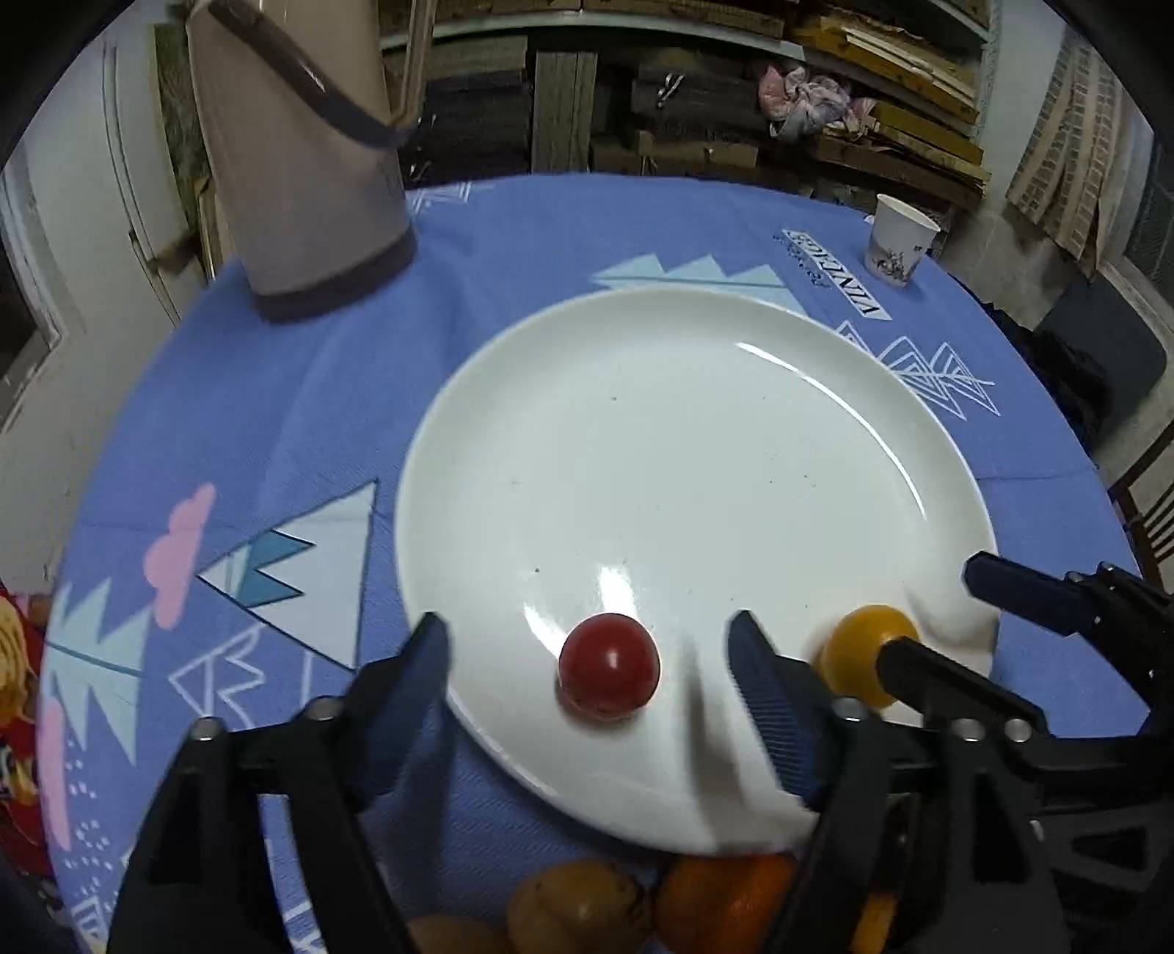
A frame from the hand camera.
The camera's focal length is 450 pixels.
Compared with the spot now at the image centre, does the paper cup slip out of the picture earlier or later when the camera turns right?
Later.
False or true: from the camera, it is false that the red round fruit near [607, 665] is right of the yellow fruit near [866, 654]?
True.
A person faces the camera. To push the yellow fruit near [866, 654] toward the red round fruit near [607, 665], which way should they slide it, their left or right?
Right.
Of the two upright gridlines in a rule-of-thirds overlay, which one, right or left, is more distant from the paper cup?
Left.
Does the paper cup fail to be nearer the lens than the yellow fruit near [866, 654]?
Yes.
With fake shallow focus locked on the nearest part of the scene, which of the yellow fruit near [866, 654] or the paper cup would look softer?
The paper cup.
